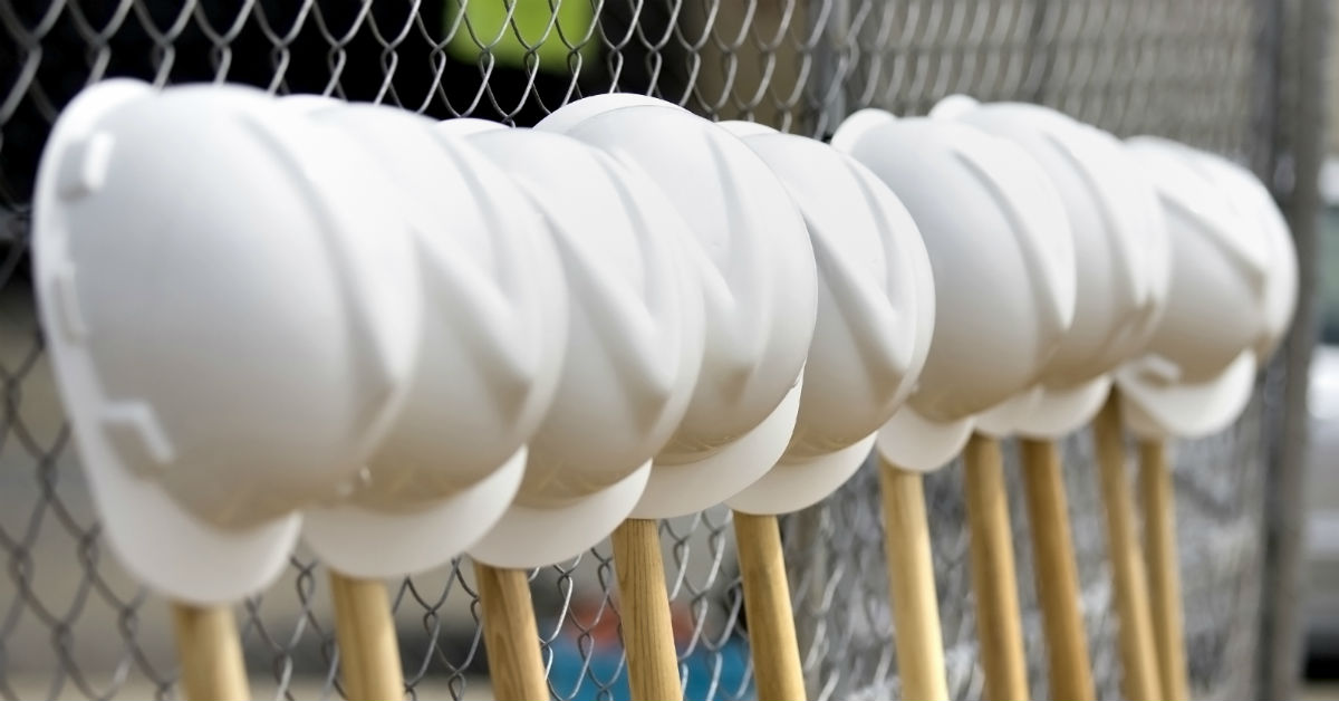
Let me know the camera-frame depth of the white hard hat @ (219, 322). approximately 120.5 centimetres
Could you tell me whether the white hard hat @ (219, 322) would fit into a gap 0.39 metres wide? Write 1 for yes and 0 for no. 1
